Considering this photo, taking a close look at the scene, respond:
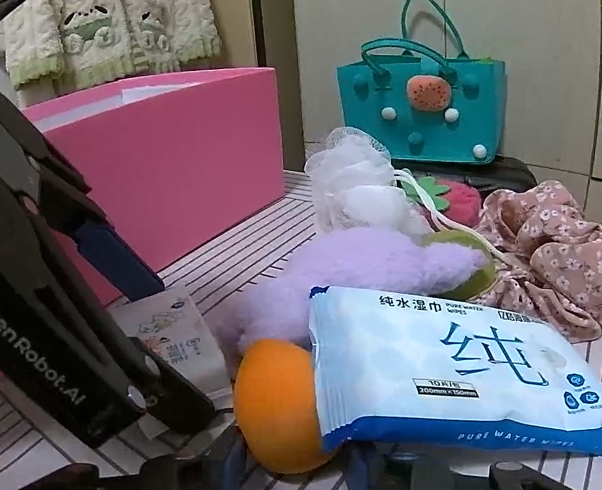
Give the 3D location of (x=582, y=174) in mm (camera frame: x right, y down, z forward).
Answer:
(636, -188, 934)

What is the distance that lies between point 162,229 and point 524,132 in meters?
0.922

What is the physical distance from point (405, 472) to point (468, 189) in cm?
24.5

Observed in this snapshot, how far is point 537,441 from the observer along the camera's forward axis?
0.437 ft

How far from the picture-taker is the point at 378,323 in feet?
0.553

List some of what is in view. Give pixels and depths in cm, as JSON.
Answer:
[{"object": "teal bag", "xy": [422, 106], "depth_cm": 82.3}, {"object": "large blue wipes pack", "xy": [458, 373], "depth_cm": 14.9}, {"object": "small pack", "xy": [172, 341], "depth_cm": 19.0}, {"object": "orange egg-shaped sponge", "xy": [276, 414], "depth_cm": 12.9}]

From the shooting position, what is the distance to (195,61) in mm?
1215

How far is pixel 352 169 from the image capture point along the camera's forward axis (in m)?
0.271

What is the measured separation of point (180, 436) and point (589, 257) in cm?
19.8

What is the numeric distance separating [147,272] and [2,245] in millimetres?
125

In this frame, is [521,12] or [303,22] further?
[303,22]

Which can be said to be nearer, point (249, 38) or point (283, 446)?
point (283, 446)

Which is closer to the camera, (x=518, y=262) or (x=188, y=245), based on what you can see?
(x=518, y=262)

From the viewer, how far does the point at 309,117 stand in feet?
3.742

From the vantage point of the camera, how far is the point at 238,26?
121.4 cm

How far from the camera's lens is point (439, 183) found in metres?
0.311

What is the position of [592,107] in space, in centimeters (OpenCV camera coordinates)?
(63.1, -33.0, 86.4)

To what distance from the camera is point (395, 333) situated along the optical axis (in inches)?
6.46
